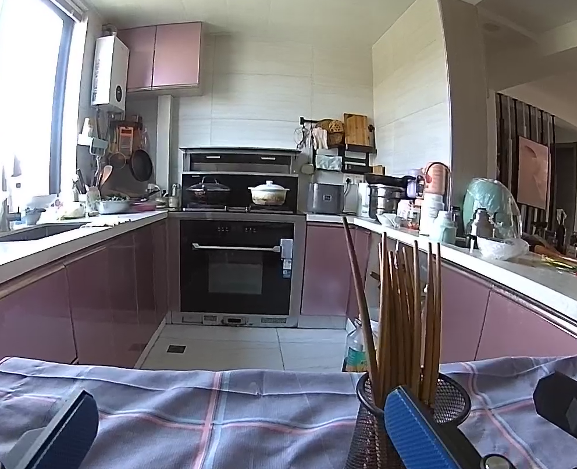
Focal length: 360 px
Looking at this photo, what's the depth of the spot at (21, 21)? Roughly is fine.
1.28 m
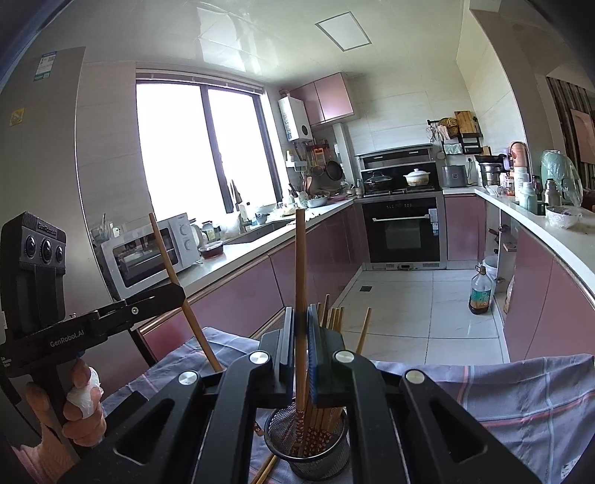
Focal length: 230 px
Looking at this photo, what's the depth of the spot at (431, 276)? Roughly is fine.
1.93 m
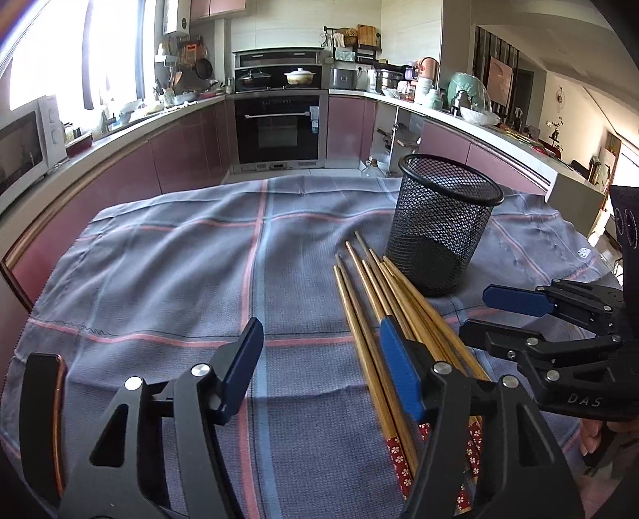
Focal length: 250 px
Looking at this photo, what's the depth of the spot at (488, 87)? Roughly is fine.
2.16 m
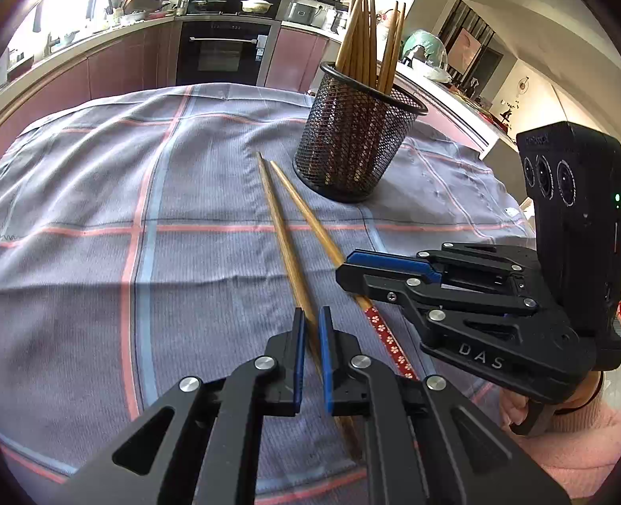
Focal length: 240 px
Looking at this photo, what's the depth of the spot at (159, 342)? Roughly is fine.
0.10 m
